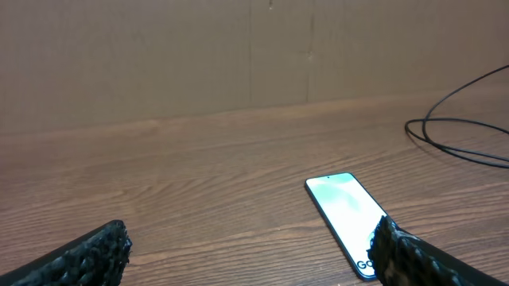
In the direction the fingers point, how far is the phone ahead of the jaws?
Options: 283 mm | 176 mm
176 mm
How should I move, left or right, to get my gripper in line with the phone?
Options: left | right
right
